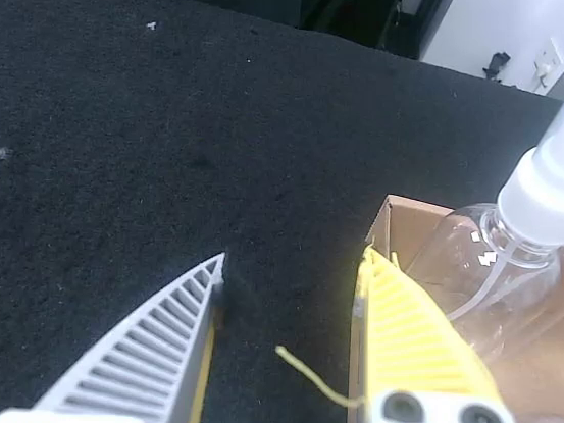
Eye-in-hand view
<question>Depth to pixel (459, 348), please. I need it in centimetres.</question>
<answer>That's 9.0 centimetres.</answer>
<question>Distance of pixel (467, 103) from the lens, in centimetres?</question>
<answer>Close to 37.2 centimetres.</answer>
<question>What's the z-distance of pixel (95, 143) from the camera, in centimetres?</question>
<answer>Roughly 26.3 centimetres from the viewpoint.</answer>
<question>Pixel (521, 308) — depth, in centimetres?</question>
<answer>It's about 16.4 centimetres away.</answer>
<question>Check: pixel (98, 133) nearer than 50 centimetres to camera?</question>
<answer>Yes.</answer>
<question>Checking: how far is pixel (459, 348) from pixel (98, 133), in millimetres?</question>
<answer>Best guess: 237 millimetres.</answer>
